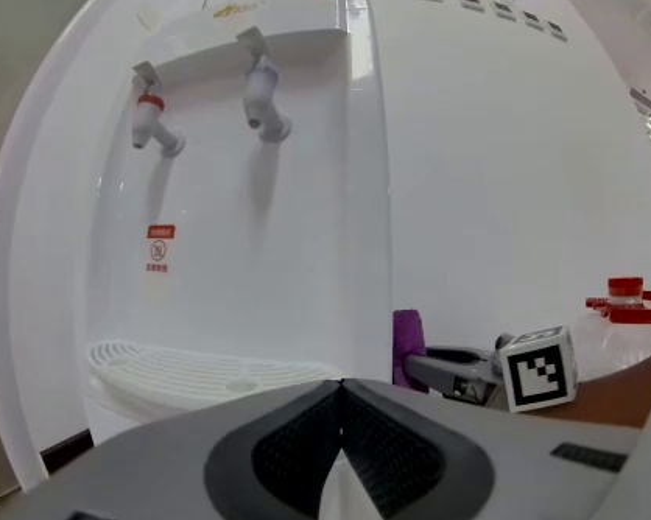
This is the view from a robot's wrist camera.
Which would the camera see as farther away: the spot at pixel (245, 363) or the spot at pixel (455, 450)?

the spot at pixel (245, 363)

Kindly provide the distance between the spot at pixel (245, 363) and the spot at pixel (455, 450).

16.3 cm

Which is at less depth: the spot at pixel (524, 307) or the spot at pixel (223, 64)?

the spot at pixel (223, 64)

what is distance of the spot at pixel (315, 319) to the camera

17.5 cm

The spot at pixel (256, 200) — depth?

19.2 cm

What's the depth of the spot at pixel (234, 84) in this frame?

20.9 cm

